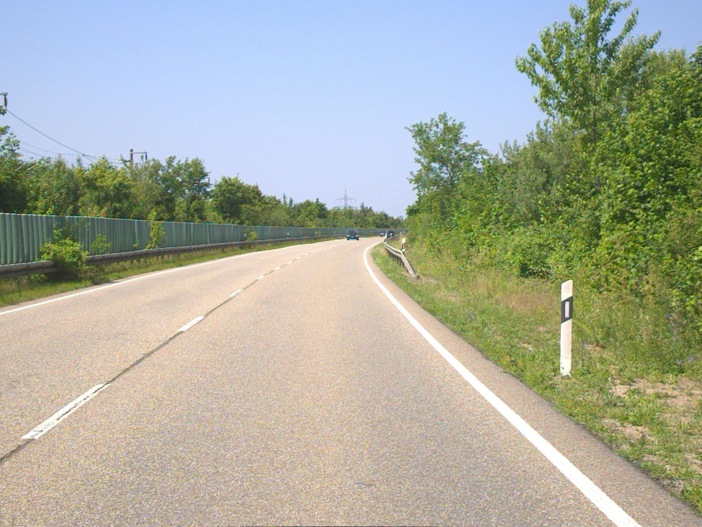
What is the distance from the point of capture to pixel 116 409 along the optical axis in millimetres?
12595

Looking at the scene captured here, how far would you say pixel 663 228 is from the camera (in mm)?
25210

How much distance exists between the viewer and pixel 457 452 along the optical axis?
10.6 m

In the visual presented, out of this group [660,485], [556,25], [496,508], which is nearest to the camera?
[496,508]

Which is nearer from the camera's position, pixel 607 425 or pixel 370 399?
pixel 607 425

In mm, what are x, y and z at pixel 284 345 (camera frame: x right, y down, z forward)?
(-894, 1085, 20008)

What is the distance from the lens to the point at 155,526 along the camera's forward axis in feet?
25.4

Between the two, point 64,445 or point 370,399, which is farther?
point 370,399

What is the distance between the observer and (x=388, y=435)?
11.5m

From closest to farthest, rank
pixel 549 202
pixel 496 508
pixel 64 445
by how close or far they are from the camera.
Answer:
1. pixel 496 508
2. pixel 64 445
3. pixel 549 202

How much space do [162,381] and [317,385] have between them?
155cm

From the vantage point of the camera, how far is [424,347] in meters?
19.9

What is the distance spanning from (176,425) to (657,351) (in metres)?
9.40

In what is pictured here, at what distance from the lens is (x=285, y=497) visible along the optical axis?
28.3 ft

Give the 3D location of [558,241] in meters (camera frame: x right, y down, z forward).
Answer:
(5.27, -0.56, 38.23)

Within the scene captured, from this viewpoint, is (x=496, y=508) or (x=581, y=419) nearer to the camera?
(x=496, y=508)

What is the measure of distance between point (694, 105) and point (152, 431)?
1633cm

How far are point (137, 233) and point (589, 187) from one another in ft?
73.4

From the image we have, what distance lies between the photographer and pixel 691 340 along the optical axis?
1788 centimetres

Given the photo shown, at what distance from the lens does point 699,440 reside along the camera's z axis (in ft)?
37.8

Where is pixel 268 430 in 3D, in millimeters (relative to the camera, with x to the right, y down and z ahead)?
(-630, 1269, 11520)

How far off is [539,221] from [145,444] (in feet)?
98.9

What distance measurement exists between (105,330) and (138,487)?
45.2 feet
